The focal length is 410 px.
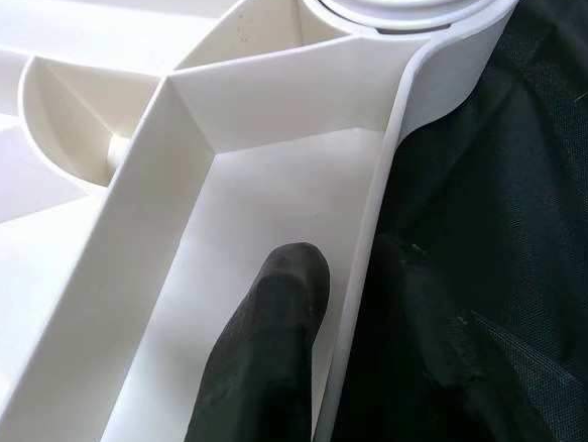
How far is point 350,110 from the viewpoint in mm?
131

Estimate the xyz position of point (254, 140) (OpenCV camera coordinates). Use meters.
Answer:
(-0.014, -0.028, 0.143)

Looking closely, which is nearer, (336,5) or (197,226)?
(336,5)

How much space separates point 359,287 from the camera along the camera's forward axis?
0.077m

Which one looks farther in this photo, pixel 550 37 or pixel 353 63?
pixel 550 37

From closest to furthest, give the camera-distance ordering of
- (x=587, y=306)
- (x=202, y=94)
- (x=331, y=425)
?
(x=331, y=425)
(x=587, y=306)
(x=202, y=94)

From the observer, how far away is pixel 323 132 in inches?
5.50

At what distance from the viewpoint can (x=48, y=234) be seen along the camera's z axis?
0.476ft

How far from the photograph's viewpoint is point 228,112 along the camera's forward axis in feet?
0.433

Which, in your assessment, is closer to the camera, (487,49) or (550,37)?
(487,49)

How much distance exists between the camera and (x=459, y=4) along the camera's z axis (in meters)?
0.098

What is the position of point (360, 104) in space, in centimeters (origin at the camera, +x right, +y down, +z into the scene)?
(2.1, -3.7, 12.8)

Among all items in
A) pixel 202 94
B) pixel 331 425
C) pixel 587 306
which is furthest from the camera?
pixel 202 94

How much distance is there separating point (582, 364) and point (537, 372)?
0.011m

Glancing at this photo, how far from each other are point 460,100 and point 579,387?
87 millimetres

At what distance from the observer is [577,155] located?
12.4cm

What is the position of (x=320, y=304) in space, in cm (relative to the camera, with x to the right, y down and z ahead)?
(0.6, 1.7, 8.3)

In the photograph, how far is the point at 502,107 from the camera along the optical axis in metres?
0.133

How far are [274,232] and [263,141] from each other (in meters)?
0.036

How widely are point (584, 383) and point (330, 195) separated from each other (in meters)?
0.083

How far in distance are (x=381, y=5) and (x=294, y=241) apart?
69mm

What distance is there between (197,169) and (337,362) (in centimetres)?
9.0

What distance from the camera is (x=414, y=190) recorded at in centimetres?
12.5
